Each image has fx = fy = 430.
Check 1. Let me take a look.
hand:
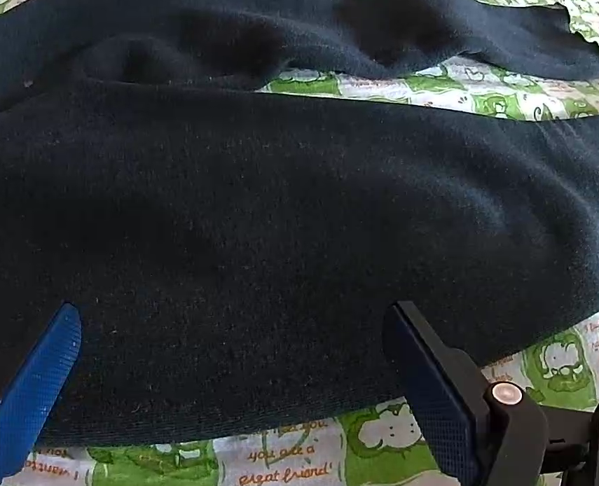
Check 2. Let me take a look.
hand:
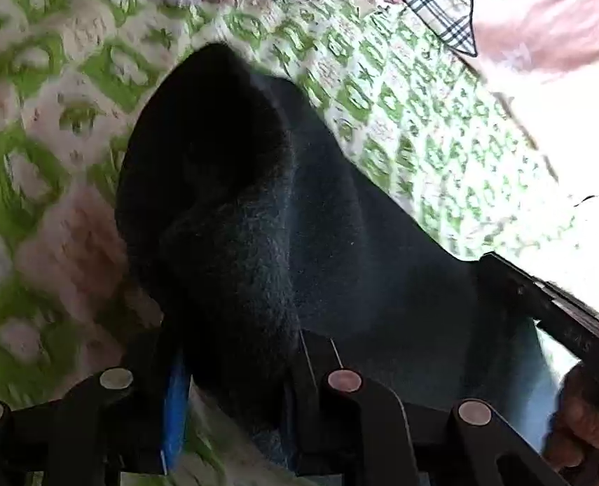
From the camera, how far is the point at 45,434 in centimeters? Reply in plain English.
6.3 cm from the camera.

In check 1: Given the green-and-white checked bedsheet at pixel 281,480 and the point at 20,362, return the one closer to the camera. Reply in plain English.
The point at 20,362 is closer.

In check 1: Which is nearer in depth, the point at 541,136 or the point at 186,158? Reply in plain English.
The point at 186,158 is nearer.

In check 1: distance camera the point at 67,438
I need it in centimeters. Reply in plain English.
Estimated at 12.1 cm.

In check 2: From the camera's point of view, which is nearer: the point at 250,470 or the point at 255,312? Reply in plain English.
It's the point at 255,312.

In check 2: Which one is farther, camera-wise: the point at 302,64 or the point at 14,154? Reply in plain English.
The point at 302,64 is further away.

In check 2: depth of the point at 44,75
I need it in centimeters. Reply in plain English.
The point at 44,75 sits about 17.3 cm away.

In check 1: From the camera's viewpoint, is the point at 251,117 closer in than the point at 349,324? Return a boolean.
false

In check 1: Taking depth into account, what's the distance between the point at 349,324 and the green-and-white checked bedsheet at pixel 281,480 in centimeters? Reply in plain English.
I'd say 6.2 cm.

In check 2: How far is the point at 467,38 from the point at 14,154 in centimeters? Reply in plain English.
Somewhere around 66.7 cm.

